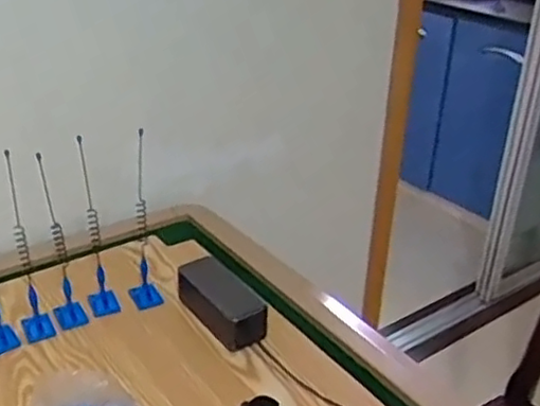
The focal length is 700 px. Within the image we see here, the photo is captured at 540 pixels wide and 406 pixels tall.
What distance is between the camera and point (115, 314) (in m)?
0.860

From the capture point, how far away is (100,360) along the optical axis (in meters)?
0.787

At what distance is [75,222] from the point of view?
2.640 feet

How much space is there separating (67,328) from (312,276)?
0.923m

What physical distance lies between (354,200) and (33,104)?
0.907m

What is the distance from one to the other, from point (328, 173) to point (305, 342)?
73.0cm

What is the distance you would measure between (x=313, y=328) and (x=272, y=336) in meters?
0.064

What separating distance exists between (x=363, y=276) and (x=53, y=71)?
38.50 inches

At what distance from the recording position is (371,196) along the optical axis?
1521 mm

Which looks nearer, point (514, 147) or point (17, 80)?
point (17, 80)

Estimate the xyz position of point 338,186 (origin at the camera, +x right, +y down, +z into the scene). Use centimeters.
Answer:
(14.8, -3.7, 153.0)

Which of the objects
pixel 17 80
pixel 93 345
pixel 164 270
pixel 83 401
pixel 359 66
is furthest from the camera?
pixel 359 66

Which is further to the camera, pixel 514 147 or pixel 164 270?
pixel 514 147

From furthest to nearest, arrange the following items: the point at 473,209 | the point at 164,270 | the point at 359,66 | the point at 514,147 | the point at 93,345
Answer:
the point at 473,209
the point at 514,147
the point at 359,66
the point at 164,270
the point at 93,345

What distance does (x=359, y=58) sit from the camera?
137.3 cm

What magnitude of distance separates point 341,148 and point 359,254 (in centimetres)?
25.1

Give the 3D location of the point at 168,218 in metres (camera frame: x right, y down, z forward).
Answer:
(-0.162, 0.025, 1.103)

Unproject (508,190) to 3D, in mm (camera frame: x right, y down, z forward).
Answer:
(674, -37, 2024)

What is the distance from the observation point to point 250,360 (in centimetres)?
80.1

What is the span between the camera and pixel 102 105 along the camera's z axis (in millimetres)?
768

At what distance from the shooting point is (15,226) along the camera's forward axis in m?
0.778

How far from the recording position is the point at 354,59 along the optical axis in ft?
4.520
